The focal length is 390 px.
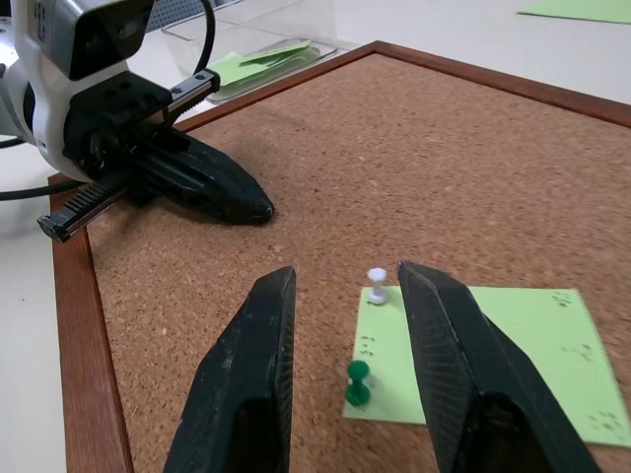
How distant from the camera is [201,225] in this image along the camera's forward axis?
0.652 feet

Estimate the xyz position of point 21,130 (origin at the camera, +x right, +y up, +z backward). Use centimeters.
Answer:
(-15.6, 5.8, -20.8)

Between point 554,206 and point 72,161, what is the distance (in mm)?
228

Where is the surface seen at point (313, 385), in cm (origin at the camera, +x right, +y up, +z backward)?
(0.1, -4.8, -12.5)

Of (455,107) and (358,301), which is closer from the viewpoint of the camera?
(358,301)

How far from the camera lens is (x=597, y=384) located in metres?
0.108

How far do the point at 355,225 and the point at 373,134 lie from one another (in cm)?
8.1

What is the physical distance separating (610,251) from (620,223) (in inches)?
0.68

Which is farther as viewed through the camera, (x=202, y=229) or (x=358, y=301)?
(x=202, y=229)

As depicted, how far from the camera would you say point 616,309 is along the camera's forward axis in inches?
4.86

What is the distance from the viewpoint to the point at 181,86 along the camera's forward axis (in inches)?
8.40

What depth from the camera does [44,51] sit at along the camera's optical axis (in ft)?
0.526

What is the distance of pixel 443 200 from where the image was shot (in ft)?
0.581

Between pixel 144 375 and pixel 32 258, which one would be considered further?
pixel 32 258

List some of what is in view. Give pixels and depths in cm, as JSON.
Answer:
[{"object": "white pin", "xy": [377, 287], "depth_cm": 13.8}, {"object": "green pin", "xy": [357, 382], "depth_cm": 11.7}, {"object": "green note", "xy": [532, 333], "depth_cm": 12.2}]

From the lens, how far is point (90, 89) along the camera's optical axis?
18.6cm

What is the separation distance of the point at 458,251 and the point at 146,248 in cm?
14.6

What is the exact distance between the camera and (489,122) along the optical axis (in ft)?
0.714
